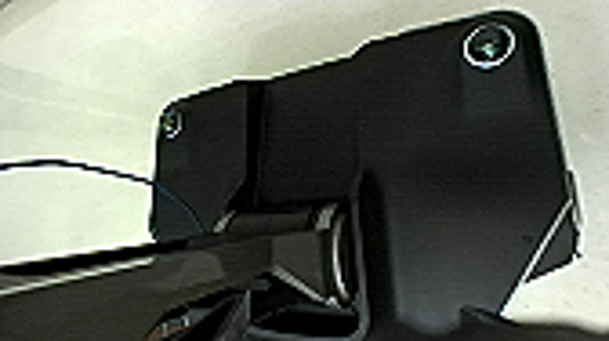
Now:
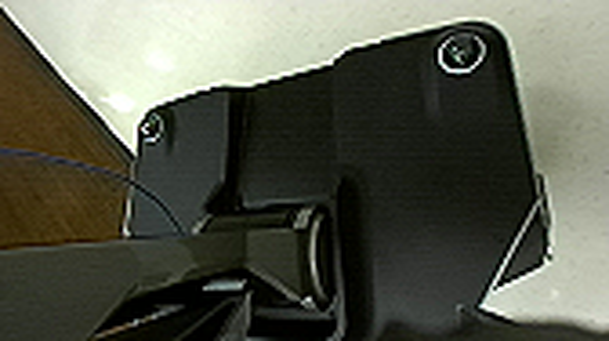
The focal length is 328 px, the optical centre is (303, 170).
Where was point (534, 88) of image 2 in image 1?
hidden
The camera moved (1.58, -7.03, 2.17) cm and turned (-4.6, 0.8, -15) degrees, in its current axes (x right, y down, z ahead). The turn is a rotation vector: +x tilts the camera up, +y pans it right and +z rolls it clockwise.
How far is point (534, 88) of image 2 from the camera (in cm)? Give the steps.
Same point in image 1: hidden, so can't triangulate
Estimated depth ≈ 62.0 cm
